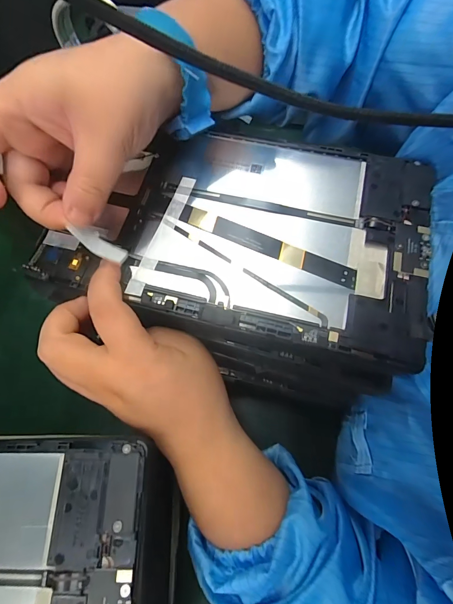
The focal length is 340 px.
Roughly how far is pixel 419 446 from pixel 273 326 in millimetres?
110

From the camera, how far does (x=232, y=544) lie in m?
0.203

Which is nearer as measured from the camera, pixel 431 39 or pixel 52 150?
pixel 52 150

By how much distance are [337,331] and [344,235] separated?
66 mm

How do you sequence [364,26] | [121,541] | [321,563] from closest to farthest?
[121,541]
[321,563]
[364,26]

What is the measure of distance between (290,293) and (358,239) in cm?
5.8

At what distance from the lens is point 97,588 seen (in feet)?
0.527

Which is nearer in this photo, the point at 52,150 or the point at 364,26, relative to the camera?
the point at 52,150

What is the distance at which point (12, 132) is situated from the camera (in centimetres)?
16.2

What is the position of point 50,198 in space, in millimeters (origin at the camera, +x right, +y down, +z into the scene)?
(-96, -57, 185)

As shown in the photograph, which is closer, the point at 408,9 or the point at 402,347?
the point at 402,347

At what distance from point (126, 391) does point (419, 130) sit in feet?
0.825

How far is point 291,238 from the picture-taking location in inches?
8.42

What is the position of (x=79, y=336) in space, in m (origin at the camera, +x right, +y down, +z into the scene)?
(-0.081, 0.019, 0.185)

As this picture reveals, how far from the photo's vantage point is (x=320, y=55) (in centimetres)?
22.8

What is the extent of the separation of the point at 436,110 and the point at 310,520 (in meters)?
0.265

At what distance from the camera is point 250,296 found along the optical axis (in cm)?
19.7

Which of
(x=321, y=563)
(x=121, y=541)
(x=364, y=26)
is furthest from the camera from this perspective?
(x=364, y=26)

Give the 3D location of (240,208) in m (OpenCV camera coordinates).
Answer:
(0.009, -0.062, 0.222)

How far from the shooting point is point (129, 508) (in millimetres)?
172

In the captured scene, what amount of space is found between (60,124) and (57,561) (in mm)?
214

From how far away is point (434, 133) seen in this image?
0.225 metres

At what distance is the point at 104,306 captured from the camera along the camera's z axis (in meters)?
0.181
